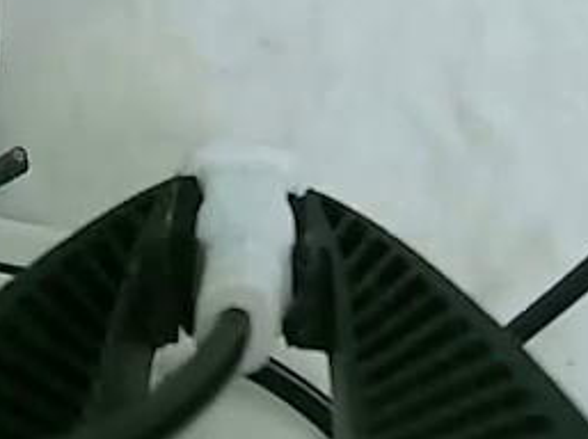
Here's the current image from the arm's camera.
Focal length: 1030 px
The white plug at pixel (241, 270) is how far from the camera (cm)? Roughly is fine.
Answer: About 12cm
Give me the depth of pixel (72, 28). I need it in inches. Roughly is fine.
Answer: About 9in
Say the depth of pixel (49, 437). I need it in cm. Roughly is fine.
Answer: About 10cm
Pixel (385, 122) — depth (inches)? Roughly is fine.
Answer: About 8in
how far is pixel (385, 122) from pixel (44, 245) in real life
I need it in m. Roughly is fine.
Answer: About 0.07m
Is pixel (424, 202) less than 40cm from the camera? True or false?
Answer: True
